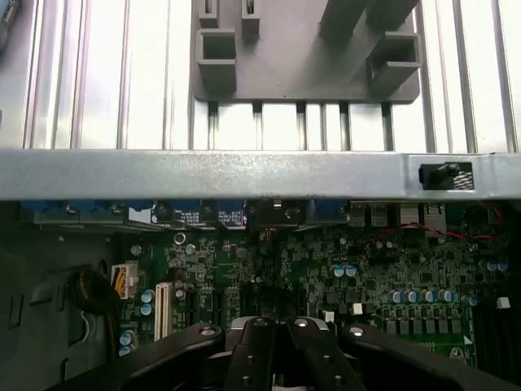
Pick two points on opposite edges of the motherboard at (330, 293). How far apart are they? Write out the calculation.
Real size ≈ 29.0 cm
Endpoints: (136, 291), (507, 295)
Apparent size = sqrt((507 - 136)^2 + (295 - 291)^2) = 371 px
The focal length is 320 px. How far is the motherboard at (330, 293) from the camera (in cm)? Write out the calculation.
Depth = focal length * real size / apparent size = 320 * 29.0 / 371 = 25.0 cm
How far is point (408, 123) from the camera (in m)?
0.29
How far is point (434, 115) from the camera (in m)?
0.30
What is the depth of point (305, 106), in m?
0.29
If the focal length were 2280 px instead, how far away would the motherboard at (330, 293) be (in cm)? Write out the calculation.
Depth = focal length * real size / apparent size = 2280 * 29.0 / 371 = 178.2 cm
